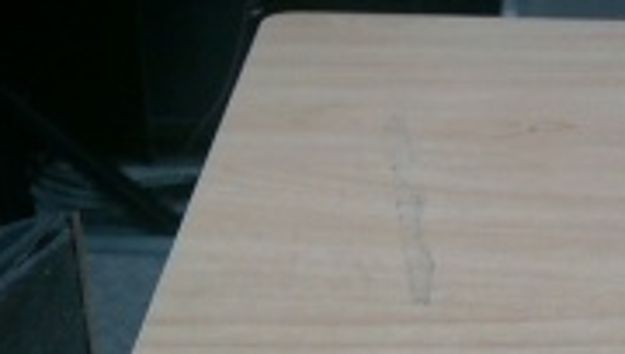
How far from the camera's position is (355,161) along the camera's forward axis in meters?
0.320

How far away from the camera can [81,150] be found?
3.987ft

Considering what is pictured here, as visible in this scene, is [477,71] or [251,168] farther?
[477,71]

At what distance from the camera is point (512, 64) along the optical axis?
1.437ft

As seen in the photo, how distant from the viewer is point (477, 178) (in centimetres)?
30.2

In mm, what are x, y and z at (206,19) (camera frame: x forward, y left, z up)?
(1402, 187, 284)

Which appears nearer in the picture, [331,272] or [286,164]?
[331,272]

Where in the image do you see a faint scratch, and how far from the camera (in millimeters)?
[411,220], 272 millimeters

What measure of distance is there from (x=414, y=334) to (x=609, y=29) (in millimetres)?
378

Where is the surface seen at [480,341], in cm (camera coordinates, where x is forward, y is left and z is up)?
(20.8, -4.8, -4.7)

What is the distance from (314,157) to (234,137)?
4.3 cm

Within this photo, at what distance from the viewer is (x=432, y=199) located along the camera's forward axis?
0.286 meters

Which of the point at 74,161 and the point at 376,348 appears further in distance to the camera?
the point at 74,161

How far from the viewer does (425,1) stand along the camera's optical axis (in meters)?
1.480

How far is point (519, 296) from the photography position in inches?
8.94

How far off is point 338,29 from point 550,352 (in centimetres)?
34.0

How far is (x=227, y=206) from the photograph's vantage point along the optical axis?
284 millimetres

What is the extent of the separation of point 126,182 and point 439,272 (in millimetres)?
1063
